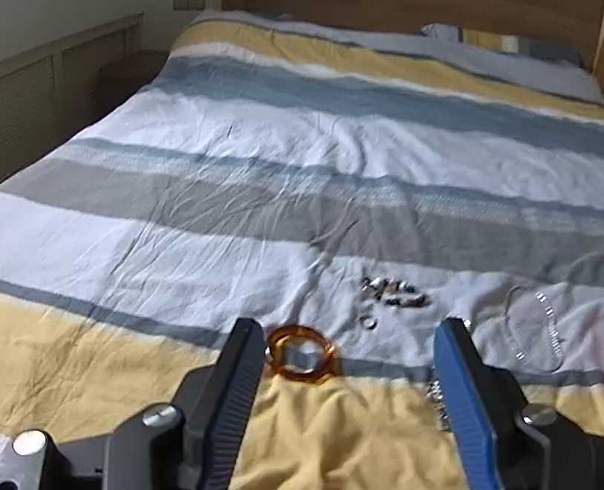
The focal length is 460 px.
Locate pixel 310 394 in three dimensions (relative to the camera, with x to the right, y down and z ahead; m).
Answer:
(0.006, 0.152, 0.448)

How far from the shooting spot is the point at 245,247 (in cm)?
63.6

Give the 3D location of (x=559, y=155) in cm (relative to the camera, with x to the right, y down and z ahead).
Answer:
(66.1, -22.5, 102.4)

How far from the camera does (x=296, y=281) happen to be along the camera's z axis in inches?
22.88

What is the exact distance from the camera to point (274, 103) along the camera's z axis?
1.161 metres

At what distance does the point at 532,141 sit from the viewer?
1.088m

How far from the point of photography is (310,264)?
60.9 centimetres

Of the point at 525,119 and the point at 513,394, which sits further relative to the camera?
the point at 525,119

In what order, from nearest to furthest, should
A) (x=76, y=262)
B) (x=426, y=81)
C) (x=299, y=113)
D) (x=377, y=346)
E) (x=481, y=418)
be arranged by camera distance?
(x=481, y=418), (x=377, y=346), (x=76, y=262), (x=299, y=113), (x=426, y=81)

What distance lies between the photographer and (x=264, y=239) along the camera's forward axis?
654 millimetres

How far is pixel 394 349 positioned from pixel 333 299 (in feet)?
0.335

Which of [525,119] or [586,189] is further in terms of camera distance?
[525,119]

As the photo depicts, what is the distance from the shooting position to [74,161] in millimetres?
803

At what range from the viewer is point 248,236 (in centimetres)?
66.0

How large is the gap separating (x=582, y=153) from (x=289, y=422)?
43.33 inches

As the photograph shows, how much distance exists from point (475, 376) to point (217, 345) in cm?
43.0

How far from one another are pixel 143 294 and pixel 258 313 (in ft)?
0.480

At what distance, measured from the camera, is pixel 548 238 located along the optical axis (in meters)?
0.708

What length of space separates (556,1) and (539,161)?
1.180m

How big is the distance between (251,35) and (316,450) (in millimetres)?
1472

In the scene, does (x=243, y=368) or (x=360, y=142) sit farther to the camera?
(x=360, y=142)

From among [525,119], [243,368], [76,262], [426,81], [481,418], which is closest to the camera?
[481,418]

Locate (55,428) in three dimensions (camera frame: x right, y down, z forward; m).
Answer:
(-0.245, 0.183, 0.376)
